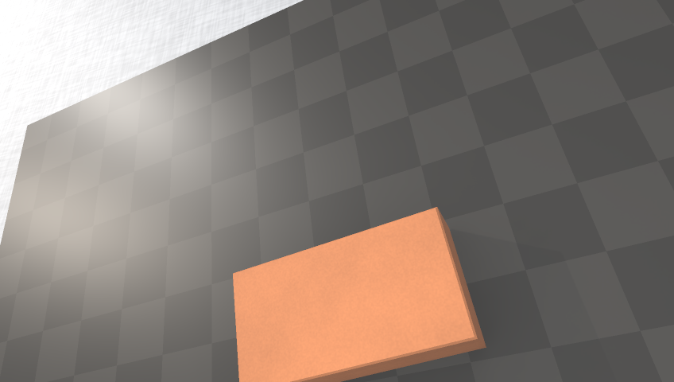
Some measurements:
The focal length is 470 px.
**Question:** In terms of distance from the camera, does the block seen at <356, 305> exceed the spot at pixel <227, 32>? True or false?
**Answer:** false

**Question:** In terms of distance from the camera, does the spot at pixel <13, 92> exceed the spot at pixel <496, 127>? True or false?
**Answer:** true

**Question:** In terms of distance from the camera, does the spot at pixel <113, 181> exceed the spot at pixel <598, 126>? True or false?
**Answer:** true

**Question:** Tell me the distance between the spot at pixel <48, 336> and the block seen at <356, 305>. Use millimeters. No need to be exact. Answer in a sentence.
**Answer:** My estimate is 169 mm.

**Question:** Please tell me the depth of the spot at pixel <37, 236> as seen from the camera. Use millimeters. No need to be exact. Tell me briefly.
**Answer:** Around 260 mm.

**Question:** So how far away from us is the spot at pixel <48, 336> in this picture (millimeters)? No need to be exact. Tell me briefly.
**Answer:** About 227 mm.

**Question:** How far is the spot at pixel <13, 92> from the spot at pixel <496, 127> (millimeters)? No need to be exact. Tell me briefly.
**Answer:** Around 339 mm.

